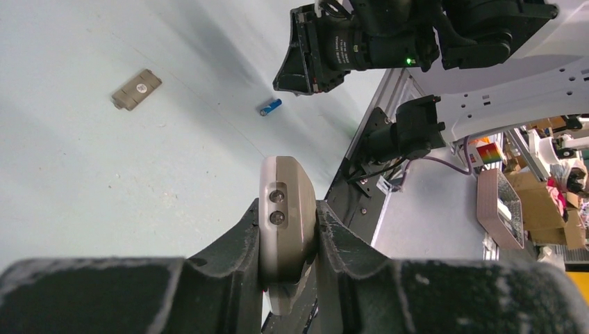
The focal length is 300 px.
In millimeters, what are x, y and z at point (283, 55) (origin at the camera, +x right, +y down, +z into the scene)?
(-23, -190, 507)

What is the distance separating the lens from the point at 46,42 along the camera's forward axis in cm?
30.1

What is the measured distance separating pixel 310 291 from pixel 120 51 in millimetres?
386

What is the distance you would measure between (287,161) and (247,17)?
44.5 centimetres

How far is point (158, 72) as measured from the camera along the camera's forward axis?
0.366 metres

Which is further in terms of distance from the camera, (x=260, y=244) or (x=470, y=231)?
(x=470, y=231)

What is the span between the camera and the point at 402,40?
291mm

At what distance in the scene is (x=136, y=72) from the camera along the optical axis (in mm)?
349

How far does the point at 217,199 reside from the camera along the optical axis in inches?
14.63

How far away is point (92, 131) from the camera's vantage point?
1.005 feet

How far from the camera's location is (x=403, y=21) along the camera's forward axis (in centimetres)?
26.5

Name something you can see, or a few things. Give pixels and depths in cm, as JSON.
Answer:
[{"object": "remote control", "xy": [286, 209], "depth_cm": 10.5}]

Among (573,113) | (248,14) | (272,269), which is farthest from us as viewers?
(248,14)

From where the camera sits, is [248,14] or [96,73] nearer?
[96,73]

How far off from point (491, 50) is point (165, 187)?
35.4cm

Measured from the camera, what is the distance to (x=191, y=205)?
1.147 feet

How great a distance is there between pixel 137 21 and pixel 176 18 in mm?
53

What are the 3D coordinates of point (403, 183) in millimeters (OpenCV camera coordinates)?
(222, 33, 619)
